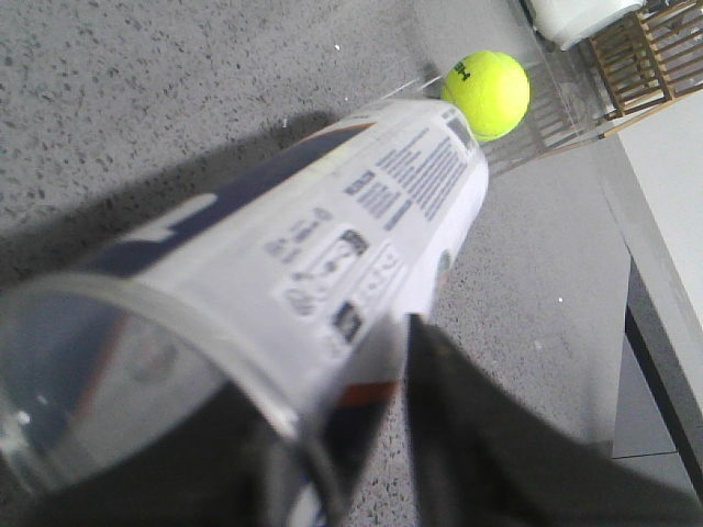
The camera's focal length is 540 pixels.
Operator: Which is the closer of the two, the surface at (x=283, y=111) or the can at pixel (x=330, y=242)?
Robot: The can at pixel (x=330, y=242).
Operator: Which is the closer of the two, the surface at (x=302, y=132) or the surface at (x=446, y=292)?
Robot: The surface at (x=302, y=132).
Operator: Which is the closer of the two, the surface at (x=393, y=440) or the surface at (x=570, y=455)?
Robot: The surface at (x=570, y=455).
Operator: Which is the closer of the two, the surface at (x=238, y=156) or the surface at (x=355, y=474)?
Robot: The surface at (x=355, y=474).
